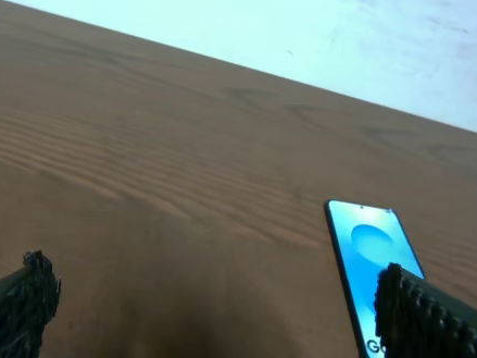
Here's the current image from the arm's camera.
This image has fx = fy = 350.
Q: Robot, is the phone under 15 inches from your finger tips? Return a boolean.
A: True
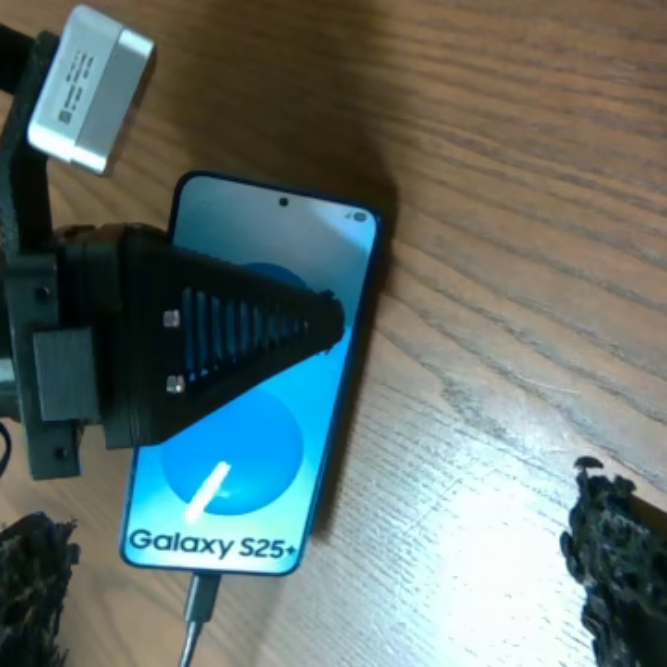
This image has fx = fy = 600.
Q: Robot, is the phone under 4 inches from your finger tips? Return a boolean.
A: False
